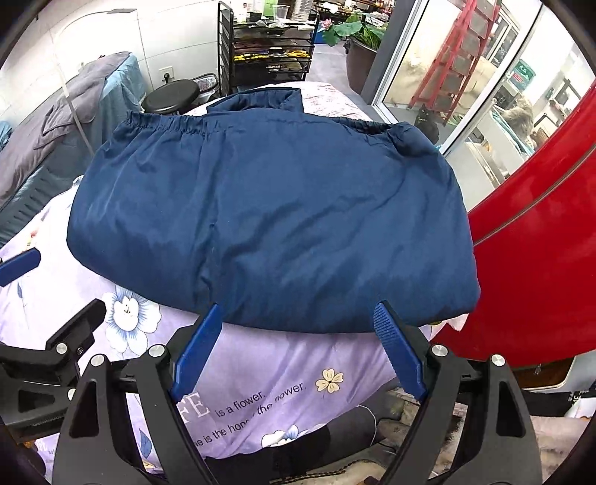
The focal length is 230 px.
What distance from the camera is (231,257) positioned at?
19.0 centimetres

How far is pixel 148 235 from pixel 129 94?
91.5 cm

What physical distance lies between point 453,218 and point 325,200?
0.14 meters

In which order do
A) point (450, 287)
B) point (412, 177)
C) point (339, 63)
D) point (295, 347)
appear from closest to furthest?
point (450, 287), point (412, 177), point (295, 347), point (339, 63)

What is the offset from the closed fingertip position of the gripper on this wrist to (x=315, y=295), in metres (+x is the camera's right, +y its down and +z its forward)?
(0.015, 0.008, 0.055)

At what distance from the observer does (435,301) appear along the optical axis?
178mm

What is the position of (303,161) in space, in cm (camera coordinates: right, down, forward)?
(0.6, -7.8, 21.5)

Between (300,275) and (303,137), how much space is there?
14.7cm

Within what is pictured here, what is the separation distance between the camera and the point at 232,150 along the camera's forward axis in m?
0.22

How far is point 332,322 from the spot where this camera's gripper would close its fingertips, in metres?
0.08

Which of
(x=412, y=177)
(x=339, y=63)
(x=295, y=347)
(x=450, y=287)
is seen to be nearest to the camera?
(x=450, y=287)

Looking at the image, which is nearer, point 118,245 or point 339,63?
point 118,245

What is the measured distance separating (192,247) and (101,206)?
6.33 inches

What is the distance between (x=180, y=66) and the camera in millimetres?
939

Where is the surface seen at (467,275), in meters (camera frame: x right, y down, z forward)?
(0.170, 0.033, 0.179)

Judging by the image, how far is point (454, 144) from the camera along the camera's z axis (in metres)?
1.01

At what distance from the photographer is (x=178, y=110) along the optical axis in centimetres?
82.9

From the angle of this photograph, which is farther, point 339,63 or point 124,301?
point 339,63

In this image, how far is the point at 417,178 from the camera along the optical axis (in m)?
0.23

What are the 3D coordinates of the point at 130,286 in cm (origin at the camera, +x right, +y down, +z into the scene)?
(-18.6, 5.0, 20.3)

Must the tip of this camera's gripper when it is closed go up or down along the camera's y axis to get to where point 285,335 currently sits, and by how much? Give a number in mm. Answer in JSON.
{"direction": "down", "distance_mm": 93}

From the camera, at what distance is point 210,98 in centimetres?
106.5

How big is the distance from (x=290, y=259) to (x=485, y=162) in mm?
1382

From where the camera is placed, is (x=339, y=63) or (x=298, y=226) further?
(x=339, y=63)

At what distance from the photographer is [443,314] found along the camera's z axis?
0.598 feet

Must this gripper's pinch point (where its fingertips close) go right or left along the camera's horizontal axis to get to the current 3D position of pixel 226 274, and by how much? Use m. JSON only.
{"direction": "left", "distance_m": 0.062}

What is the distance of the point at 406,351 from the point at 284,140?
8.63 inches
